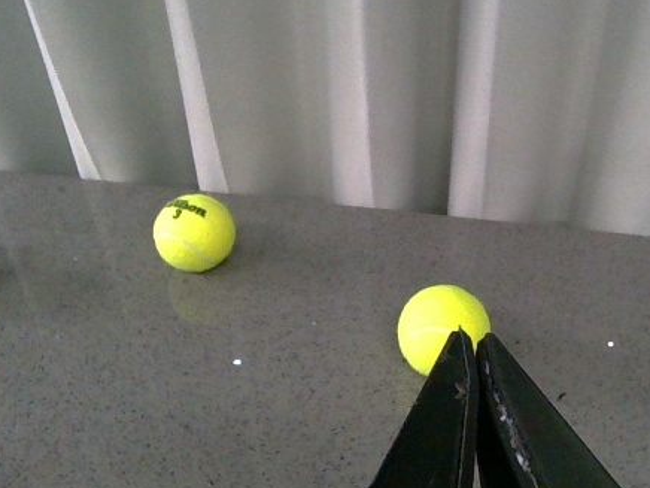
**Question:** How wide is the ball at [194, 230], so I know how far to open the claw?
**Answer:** 2.6 inches.

